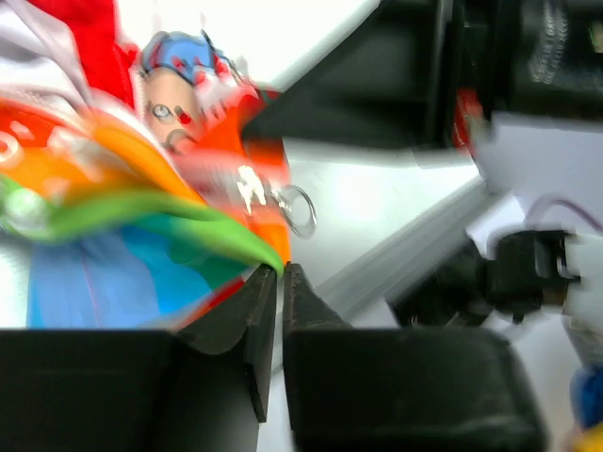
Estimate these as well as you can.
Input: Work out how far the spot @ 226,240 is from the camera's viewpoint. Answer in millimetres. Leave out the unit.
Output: 159
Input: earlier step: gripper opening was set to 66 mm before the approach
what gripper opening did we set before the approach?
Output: It was set to 66 mm.
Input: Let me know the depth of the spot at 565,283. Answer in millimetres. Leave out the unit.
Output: 337
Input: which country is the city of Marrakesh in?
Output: Marrakesh is in Morocco.
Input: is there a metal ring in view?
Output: Yes, there is.
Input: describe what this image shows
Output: A dark two-fingered gripper is at a bright multicolored pile of fabric on a white surface, with a cartoon face and a metal ring visible and blurry dark equipment on the right.
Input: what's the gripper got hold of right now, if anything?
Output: The fingertips are at the green edge of a colorful piece of fabric and seem to be pinching it.
